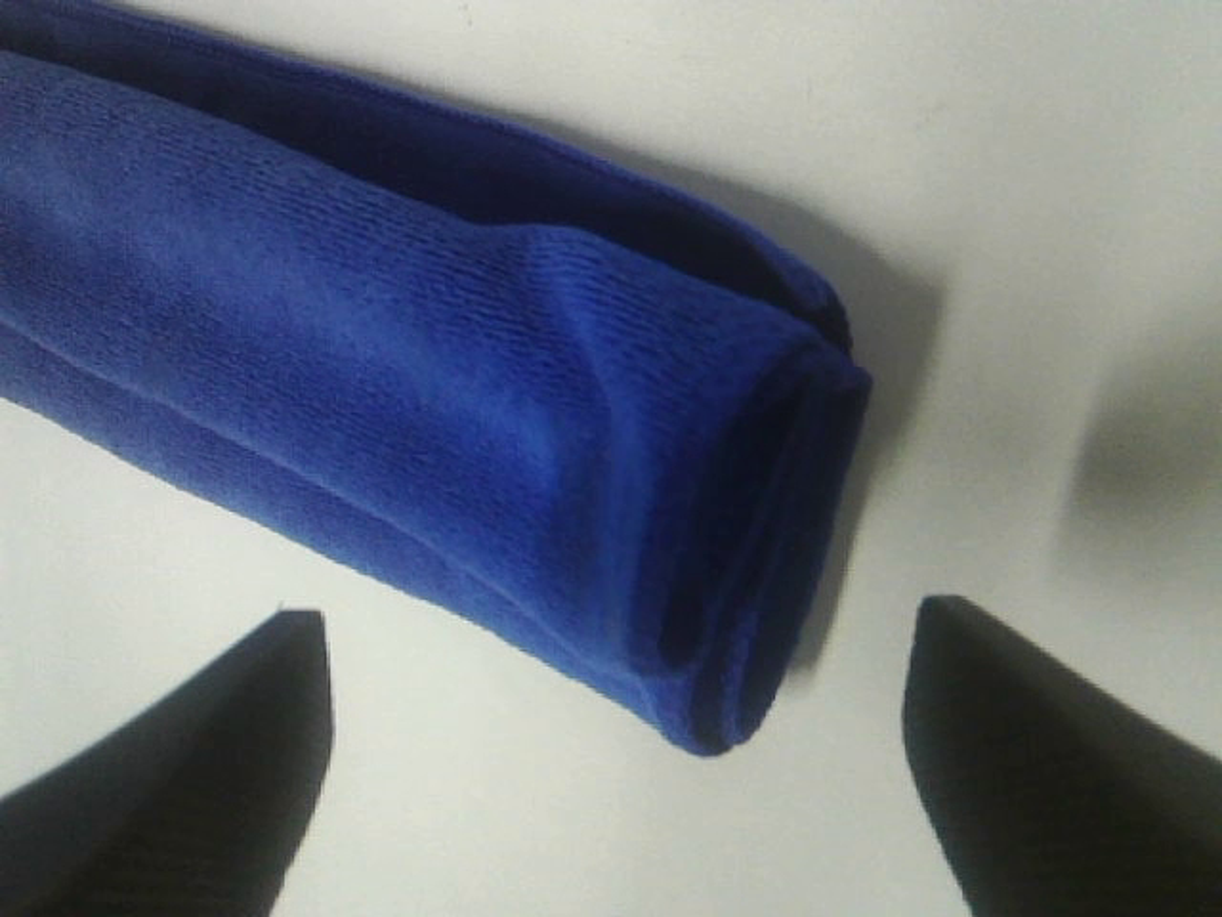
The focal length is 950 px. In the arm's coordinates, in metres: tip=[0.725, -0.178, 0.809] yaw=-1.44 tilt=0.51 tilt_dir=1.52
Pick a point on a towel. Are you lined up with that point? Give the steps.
Towel: at (417, 335)
Spot straight below the gripper: (656, 631)
Offset right in the image ≈ -0.043 m
Offset up in the image ≈ 0.036 m
Image right, in the arm's axes = (cos(yaw), sin(yaw)) = (cos(-1.44), sin(-1.44)) = (0.130, -0.991)
Image up, in the arm's axes = (-sin(yaw), cos(yaw)) = (0.991, 0.130)
Move = offset right · image right + offset up · image up = -0.043 · (0.130, -0.991) + 0.036 · (0.991, 0.130) = (0.030, 0.047) m
Goal = tip + move = (0.725, -0.178) + (0.030, 0.047) = (0.755, -0.131) m
Distance to move = √(0.030² + 0.047²) = 0.056 m
Lined up (within 0.02 m)? 0.056 ≥ 0.02, so no
